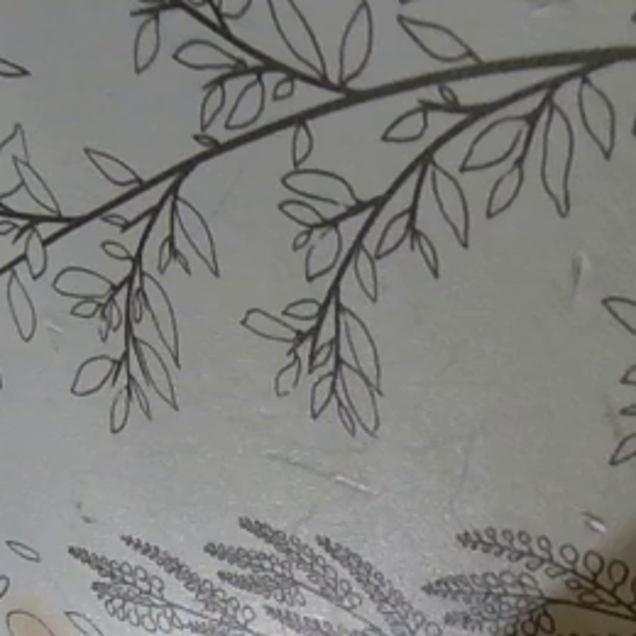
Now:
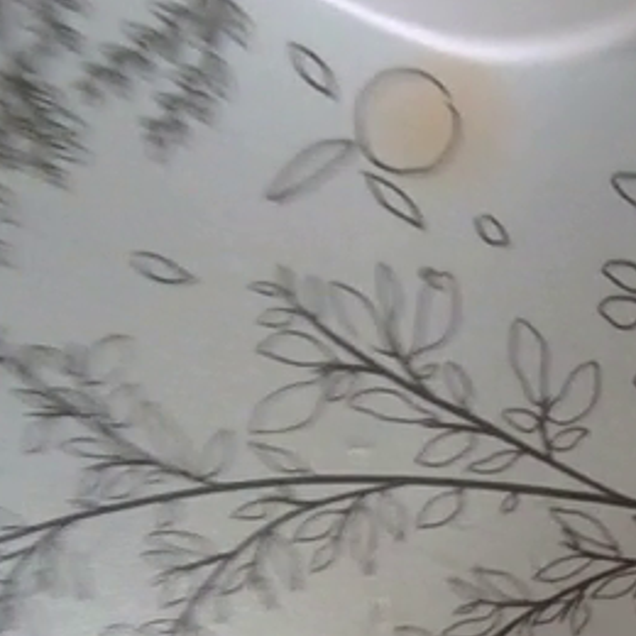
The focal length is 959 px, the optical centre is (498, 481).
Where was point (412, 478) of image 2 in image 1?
[625, 50]
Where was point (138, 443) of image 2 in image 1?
[260, 40]
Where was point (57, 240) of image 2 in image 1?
out of view
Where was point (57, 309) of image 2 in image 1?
out of view
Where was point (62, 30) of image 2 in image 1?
out of view
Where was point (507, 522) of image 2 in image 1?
out of view
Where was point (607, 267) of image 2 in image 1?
out of view
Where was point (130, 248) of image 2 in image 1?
out of view
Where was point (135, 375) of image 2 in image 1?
out of view
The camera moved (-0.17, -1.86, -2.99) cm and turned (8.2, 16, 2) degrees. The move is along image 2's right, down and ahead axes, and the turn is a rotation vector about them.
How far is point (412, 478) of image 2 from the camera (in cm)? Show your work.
In image 1: (625, 50)
Lens distortion: small
With the camera's turn undone = (625, 50) rotated by (-8.2, -16, -2) degrees = (343, 206)
Parallax in y = 206 - 478 = -272 px
Pixels from centre = 206 - 481 = -275 px
Depth = (focal length * move down - pixels from centre * move ahead) / parallax = (959 * (-1.86) - (-275) * (-2.99)) / (-272) = (-1783.74 - 822.25) / (-272) = -2605.99 / (-272) = 9.6 cm
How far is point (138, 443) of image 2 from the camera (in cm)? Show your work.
In image 1: (260, 40)
Lens distortion: small
With the camera's turn undone = (260, 40) rotated by (-8.2, -16, -2) degrees = (-45, 171)
Parallax in y = 171 - 443 = -272 px
Pixels from centre = 171 - 481 = -310 px
Depth = (focal length * move down - pixels from centre * move ahead) / parallax = (959 * (-1.86) - (-310) * (-2.99)) / (-272) = (-1783.74 - 926.9) / (-272) = -2710.64 / (-272) = 10.0 cm
